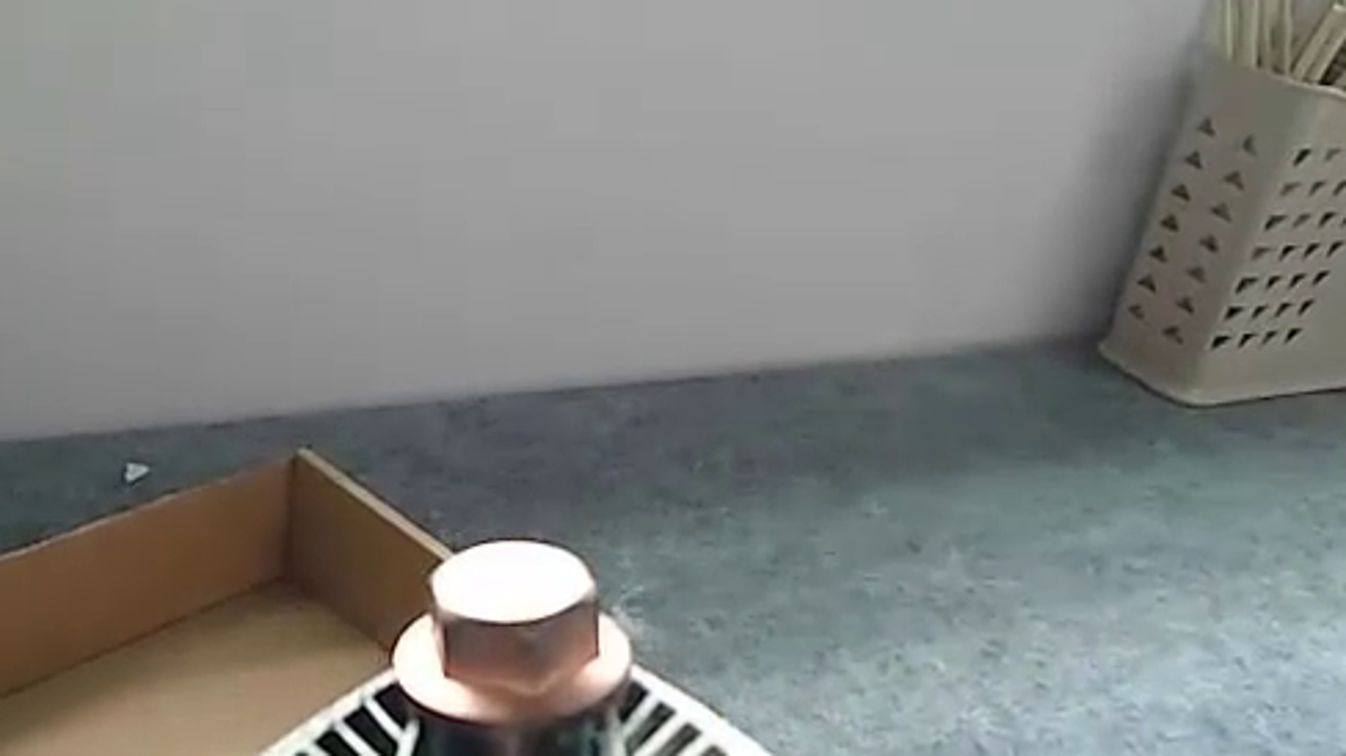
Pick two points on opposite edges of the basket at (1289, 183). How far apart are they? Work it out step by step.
Actual size ≈ 15.8 cm
Edge pixels: (1229, 402), (1338, 92)
Size in pixels = √((1338 − 1229)² + (402 − 92)²) = 329 px
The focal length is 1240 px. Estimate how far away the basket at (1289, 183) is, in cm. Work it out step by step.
Distance = focal length × actual size ÷ size in pixels = 1240 × 15.8 ÷ 329 = 59.6 cm
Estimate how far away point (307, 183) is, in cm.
47.2
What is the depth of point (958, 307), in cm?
63.1
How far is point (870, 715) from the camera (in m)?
0.406
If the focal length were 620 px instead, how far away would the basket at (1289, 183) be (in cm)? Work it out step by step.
Distance = focal length × actual size ÷ size in pixels = 620 × 15.8 ÷ 329 = 29.8 cm
